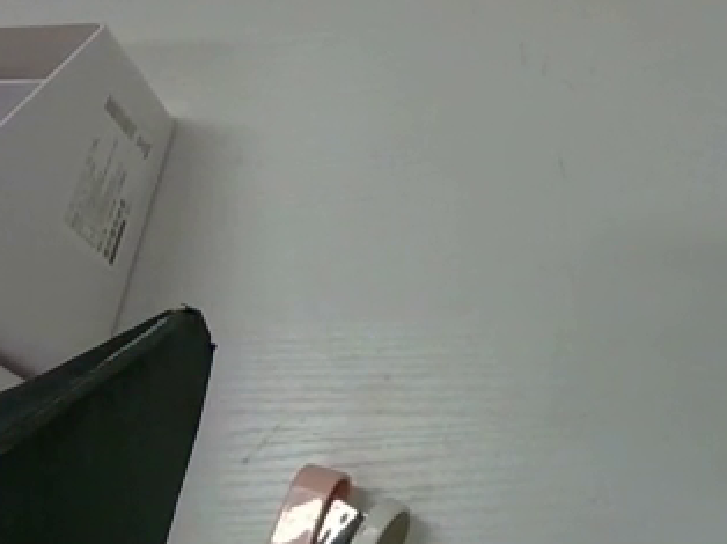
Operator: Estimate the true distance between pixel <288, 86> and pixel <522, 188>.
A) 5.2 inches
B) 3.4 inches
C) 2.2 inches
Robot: A
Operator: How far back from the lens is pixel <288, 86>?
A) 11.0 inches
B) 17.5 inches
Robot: B
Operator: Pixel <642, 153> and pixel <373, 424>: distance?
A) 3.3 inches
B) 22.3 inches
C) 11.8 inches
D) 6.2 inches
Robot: D
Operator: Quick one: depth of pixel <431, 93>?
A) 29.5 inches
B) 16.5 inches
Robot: B
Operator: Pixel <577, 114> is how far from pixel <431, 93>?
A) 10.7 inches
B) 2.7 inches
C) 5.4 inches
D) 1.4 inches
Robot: B
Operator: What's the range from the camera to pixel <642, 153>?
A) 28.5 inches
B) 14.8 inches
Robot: B
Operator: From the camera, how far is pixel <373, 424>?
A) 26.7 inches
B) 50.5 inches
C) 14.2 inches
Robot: C
